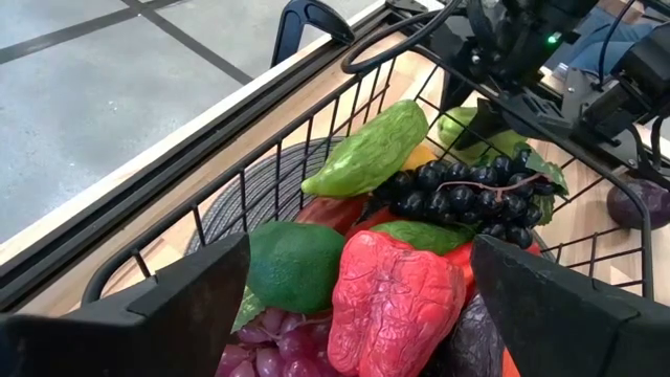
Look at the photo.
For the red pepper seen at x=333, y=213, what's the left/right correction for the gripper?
left by 1.3 cm
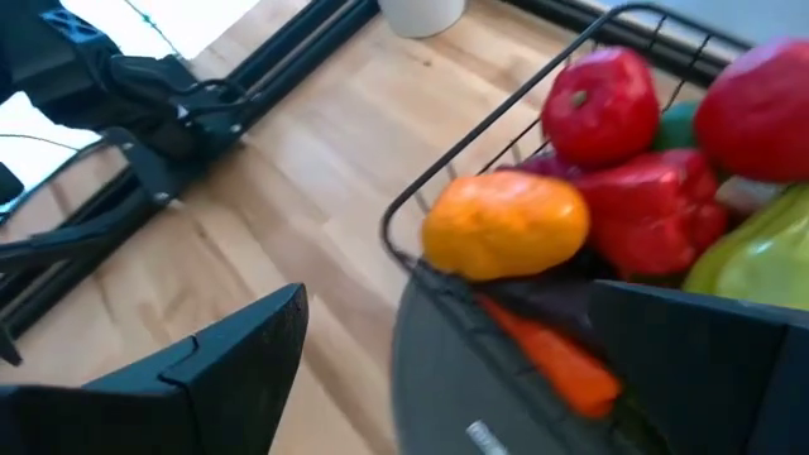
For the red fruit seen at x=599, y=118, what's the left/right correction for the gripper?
right by 9.4 cm
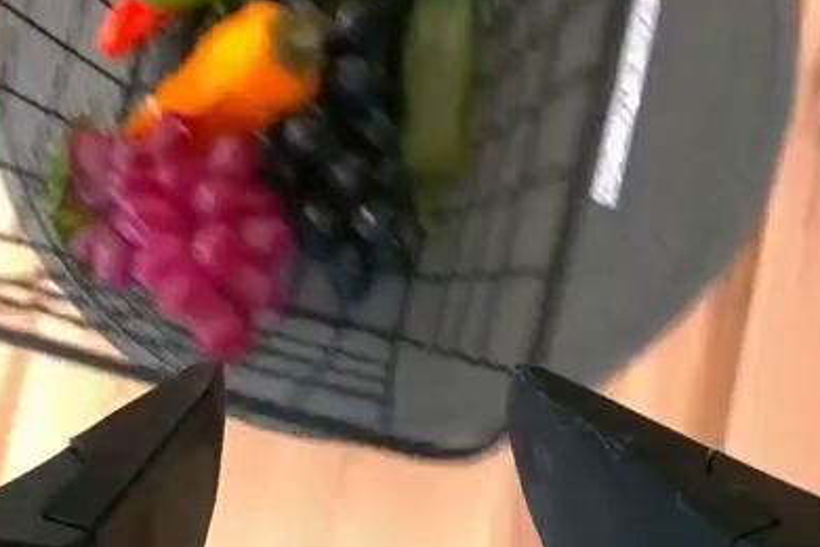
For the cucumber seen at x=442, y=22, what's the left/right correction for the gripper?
right by 3.9 cm
